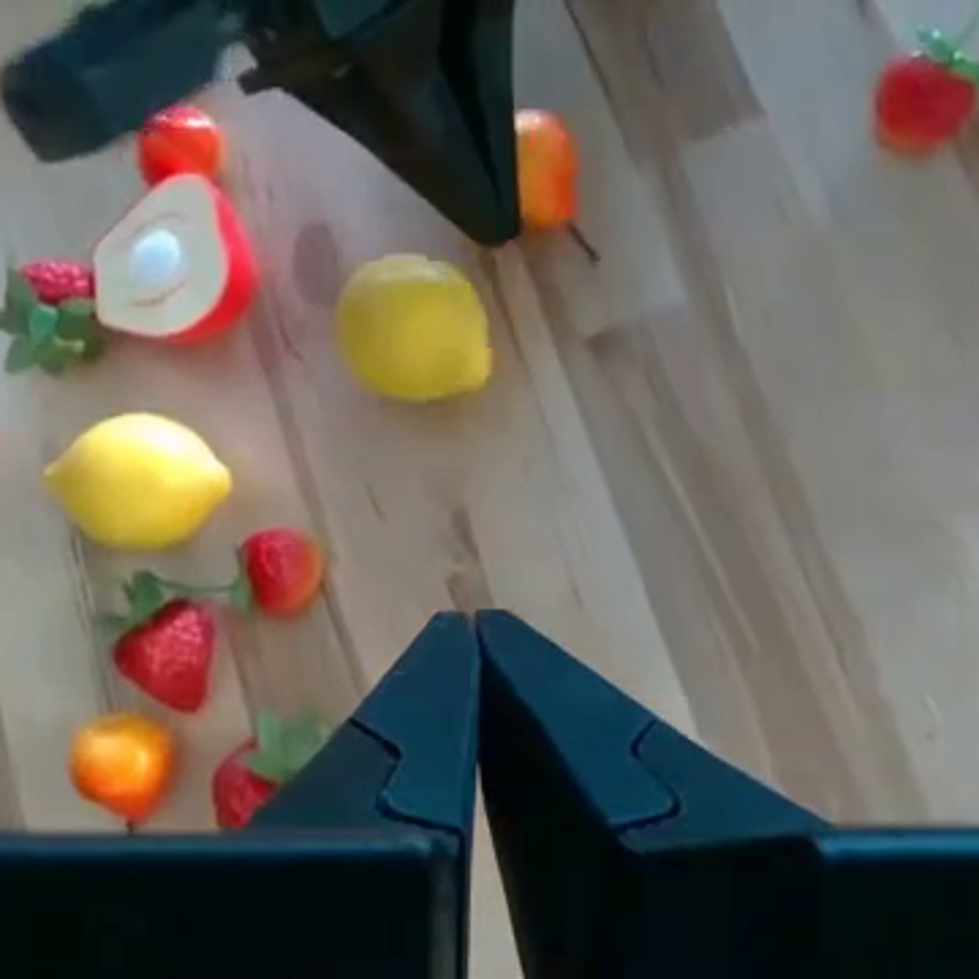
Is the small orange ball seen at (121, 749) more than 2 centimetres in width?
yes
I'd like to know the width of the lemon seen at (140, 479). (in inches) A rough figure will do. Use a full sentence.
The physical width of the lemon seen at (140, 479) comes out to 2 inches.
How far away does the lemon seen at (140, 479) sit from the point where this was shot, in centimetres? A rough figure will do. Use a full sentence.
The depth of the lemon seen at (140, 479) is 27 centimetres.
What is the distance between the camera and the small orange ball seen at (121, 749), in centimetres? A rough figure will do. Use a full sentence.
The distance from the camera to the small orange ball seen at (121, 749) is 27 centimetres.
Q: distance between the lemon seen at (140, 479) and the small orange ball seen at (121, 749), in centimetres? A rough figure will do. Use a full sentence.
The distance from the lemon seen at (140, 479) to the small orange ball seen at (121, 749) is 8 centimetres.
